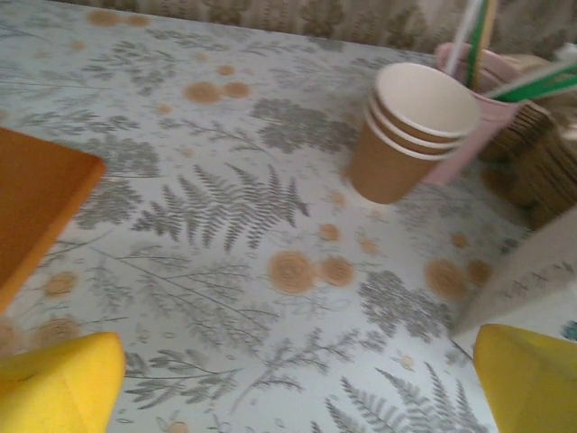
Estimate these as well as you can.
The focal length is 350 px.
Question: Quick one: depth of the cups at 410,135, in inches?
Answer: 10.5 inches

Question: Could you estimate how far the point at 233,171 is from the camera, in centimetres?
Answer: 34.8 centimetres

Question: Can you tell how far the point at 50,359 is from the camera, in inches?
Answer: 3.0 inches

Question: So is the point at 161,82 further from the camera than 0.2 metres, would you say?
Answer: yes

